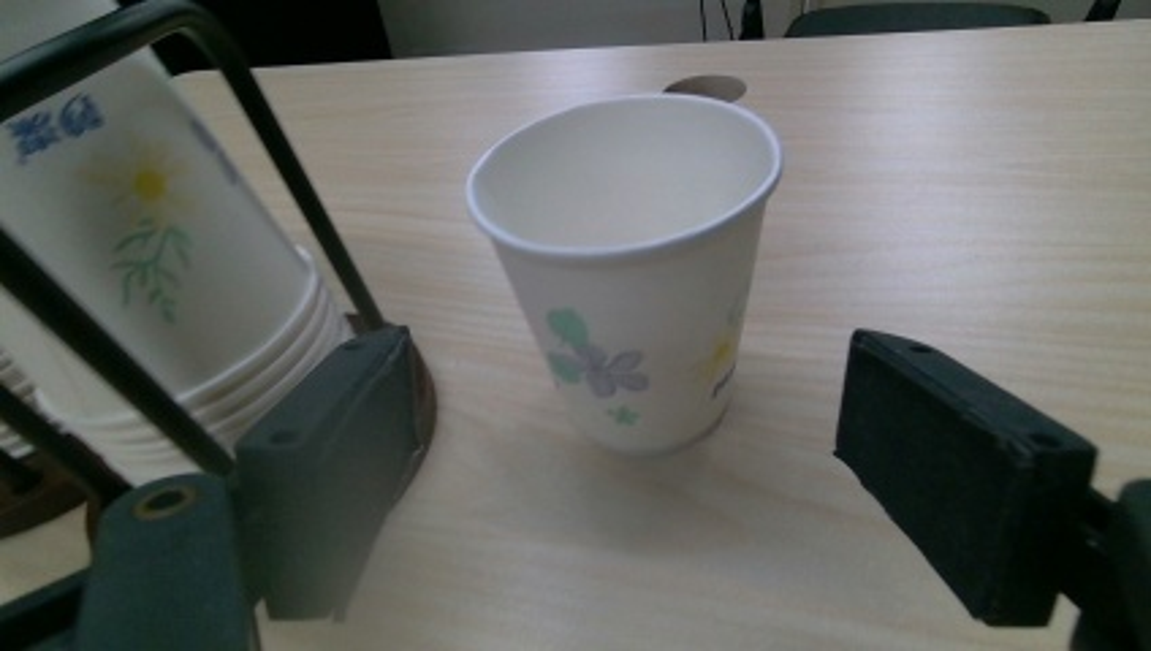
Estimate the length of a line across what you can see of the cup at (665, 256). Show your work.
Real size ≈ 6.0 cm
Edges: (528, 323), (764, 208)
Apparent size = √((764 − 528)² + (323 − 208)²) = 263 px
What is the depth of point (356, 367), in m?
0.08
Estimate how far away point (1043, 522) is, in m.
0.06
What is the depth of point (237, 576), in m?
0.05
